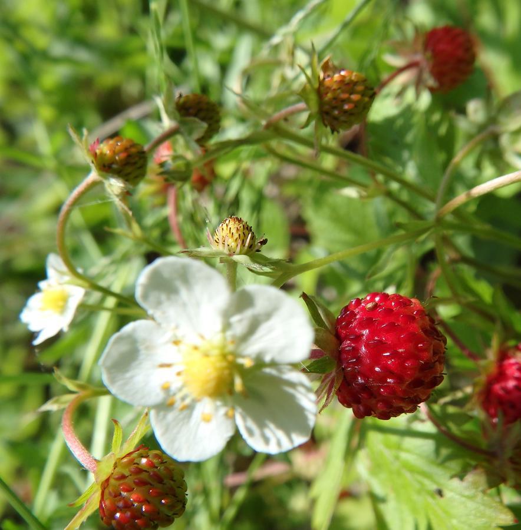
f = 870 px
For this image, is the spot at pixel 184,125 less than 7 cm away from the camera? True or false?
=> False.
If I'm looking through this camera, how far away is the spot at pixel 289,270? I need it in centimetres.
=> Approx. 8.4 cm.
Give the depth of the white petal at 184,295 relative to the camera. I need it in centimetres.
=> Approx. 7.5 cm.
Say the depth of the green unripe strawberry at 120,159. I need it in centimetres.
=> Approx. 8.9 cm.
